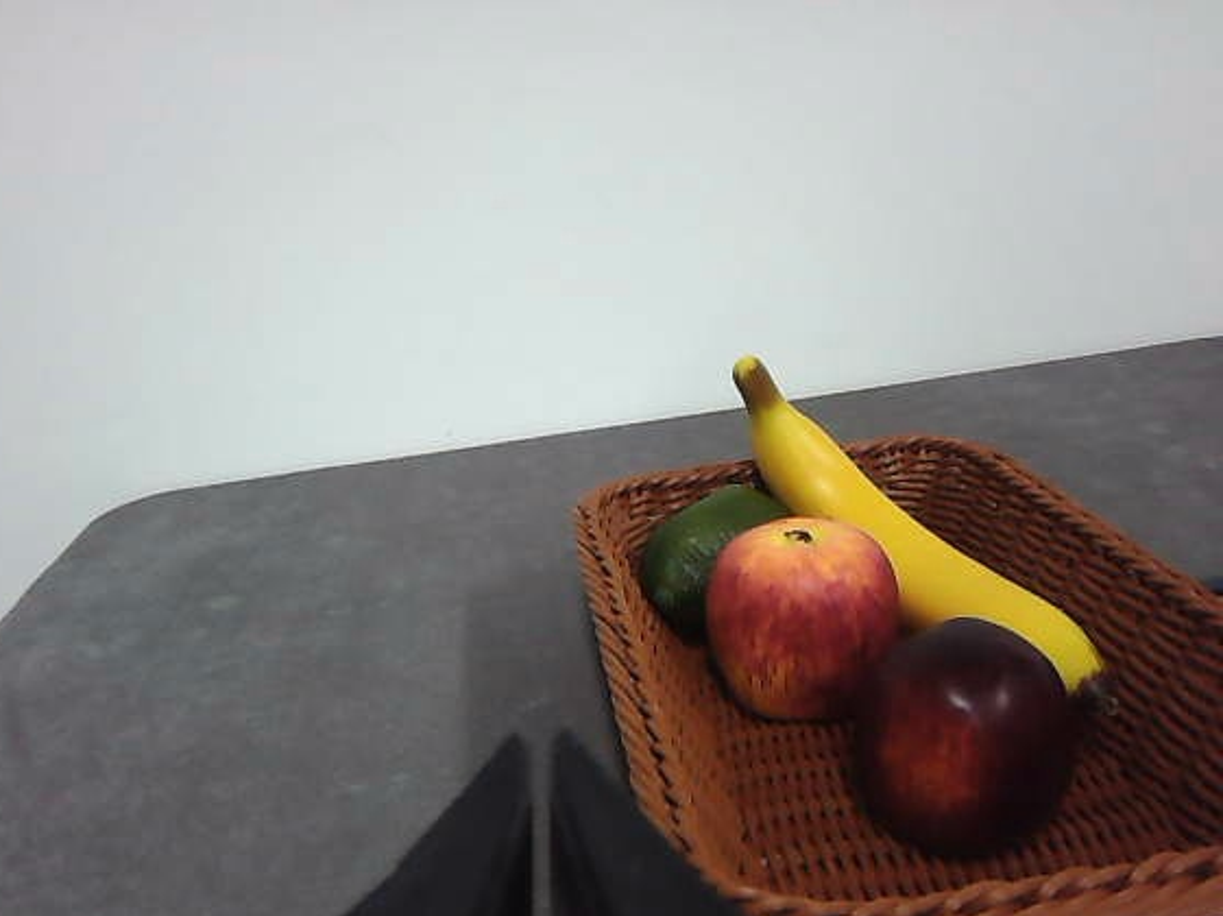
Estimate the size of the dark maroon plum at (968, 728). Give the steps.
Real size ≈ 6.8 cm
Edges: (918, 844), (1011, 633)
Size in pixels = √((1011 - 918)² + (844 - 633)²) = 231 px
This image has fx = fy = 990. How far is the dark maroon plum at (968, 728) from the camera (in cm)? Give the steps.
Depth = focal length · real size / size in pixels = 990 · 6.8 / 231 = 29.1 cm
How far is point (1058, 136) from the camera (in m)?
0.698
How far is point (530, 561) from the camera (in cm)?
55.6
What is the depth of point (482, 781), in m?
0.108
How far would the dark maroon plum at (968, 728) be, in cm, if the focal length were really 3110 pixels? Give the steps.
Depth = focal length · real size / size in pixels = 3110 · 6.8 / 231 = 91.5 cm
